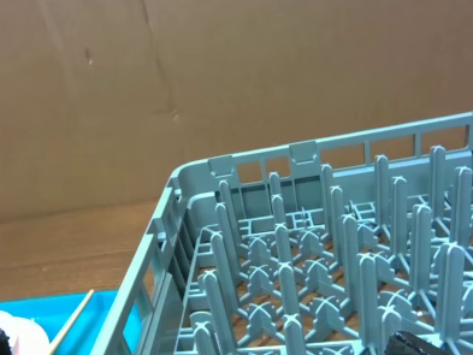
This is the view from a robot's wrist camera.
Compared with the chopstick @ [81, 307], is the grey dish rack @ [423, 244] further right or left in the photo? right
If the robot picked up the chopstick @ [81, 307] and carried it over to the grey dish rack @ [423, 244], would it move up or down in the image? up
